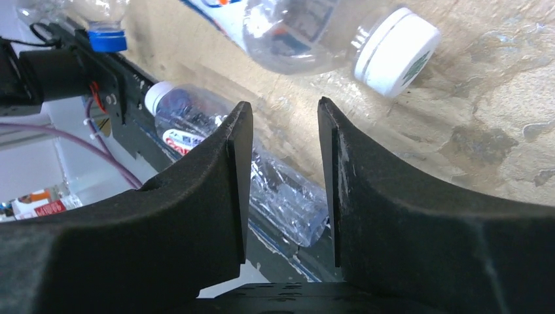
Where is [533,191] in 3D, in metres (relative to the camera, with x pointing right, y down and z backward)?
(0.116, 0.014, -0.130)

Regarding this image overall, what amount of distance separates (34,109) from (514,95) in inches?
18.09

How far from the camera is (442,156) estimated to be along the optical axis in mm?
150

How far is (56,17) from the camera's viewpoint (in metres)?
0.41

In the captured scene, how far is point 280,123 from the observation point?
214 mm

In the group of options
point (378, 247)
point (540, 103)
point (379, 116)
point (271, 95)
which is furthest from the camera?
point (271, 95)

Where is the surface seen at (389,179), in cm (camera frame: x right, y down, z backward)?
(2.6, 0.4, -6.9)

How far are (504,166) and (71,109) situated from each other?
1.641 feet

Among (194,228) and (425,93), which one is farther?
(425,93)

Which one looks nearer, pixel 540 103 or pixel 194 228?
pixel 194 228

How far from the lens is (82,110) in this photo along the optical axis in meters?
0.40

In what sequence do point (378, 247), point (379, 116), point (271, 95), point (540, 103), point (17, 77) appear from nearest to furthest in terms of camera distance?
point (378, 247)
point (540, 103)
point (379, 116)
point (271, 95)
point (17, 77)

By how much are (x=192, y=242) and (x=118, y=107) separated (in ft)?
1.11

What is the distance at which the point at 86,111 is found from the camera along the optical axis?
15.38 inches

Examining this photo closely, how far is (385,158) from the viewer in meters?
0.08

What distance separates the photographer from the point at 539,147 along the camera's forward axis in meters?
0.13

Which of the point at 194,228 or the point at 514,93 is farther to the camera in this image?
the point at 514,93

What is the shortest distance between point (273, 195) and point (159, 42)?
0.665ft

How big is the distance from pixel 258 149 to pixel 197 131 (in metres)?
0.06

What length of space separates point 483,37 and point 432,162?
0.210ft

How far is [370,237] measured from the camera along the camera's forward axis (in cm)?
7.2

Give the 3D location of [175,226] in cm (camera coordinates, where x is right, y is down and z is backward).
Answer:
(-2.4, 1.4, -6.2)

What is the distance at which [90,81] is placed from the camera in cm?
37.1
